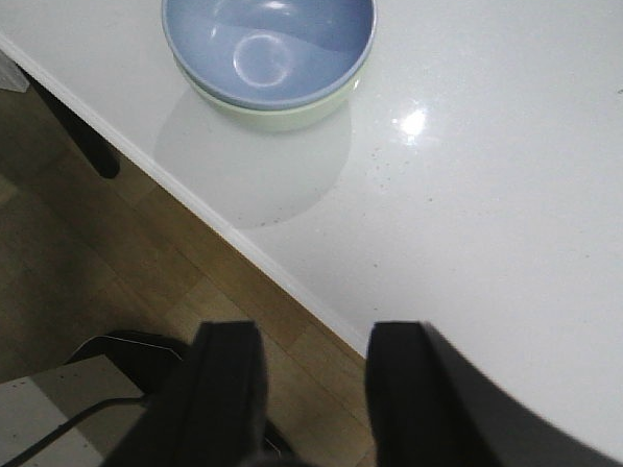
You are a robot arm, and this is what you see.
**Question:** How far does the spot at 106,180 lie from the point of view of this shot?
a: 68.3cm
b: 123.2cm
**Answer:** b

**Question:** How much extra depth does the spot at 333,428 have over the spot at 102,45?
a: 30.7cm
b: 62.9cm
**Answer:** b

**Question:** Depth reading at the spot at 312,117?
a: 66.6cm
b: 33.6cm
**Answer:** b

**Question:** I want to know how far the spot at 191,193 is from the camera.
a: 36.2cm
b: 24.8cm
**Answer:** a

